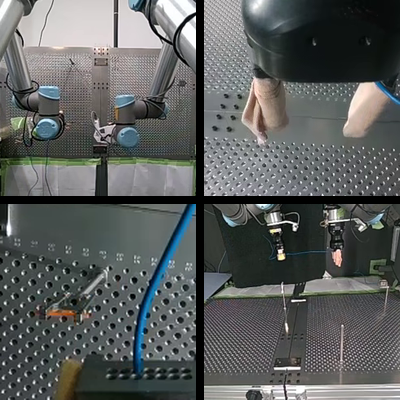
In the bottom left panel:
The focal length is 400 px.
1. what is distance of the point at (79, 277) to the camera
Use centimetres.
47.9 cm
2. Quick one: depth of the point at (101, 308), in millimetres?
485 mm
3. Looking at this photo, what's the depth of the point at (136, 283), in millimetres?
469 mm
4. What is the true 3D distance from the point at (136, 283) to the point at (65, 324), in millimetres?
101 mm
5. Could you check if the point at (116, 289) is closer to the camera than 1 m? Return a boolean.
true
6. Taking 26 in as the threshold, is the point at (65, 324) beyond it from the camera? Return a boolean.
false
